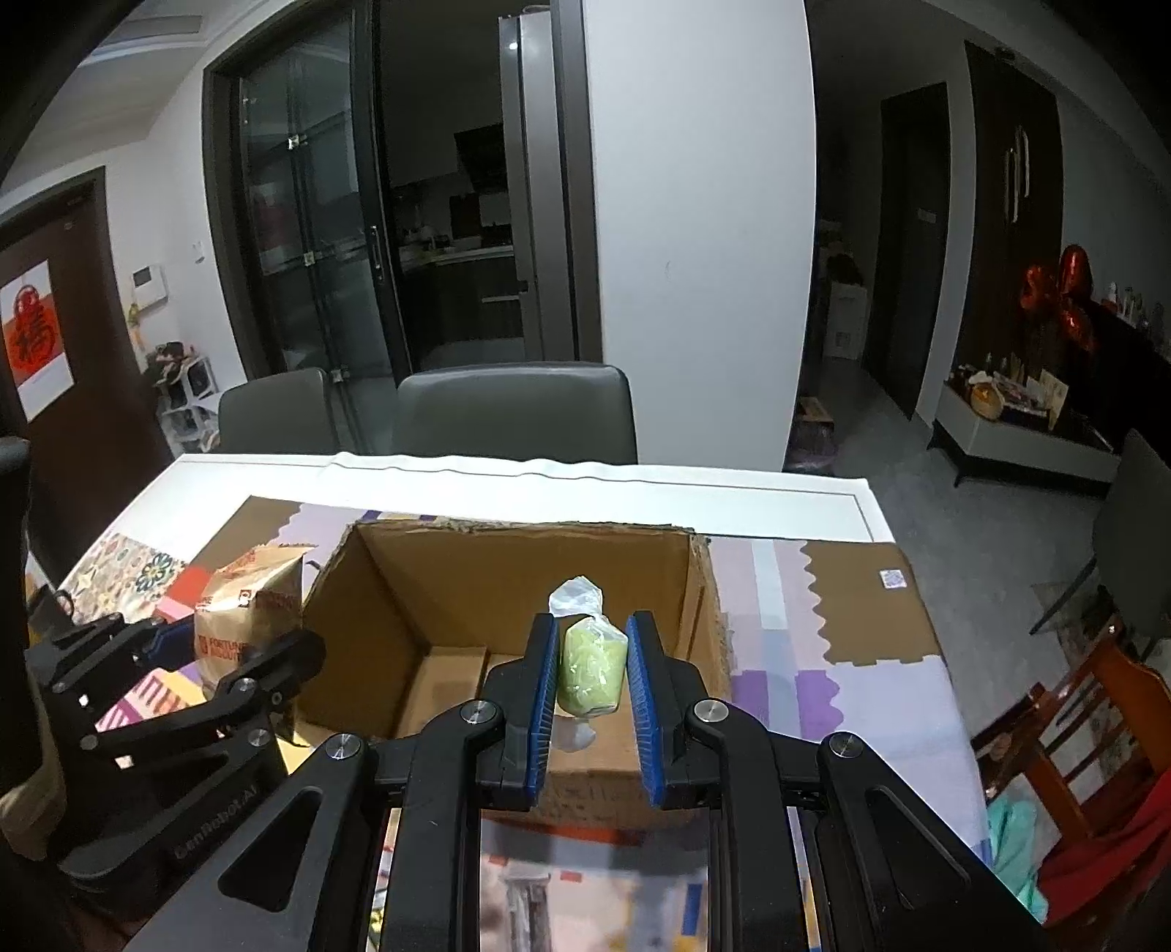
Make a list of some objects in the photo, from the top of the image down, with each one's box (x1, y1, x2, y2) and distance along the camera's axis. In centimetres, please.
dark gray chair: [391, 362, 637, 464], 62.6 cm
dark gray chair: [218, 368, 341, 455], 76.9 cm
brown cardboard box: [299, 521, 729, 828], 34.3 cm

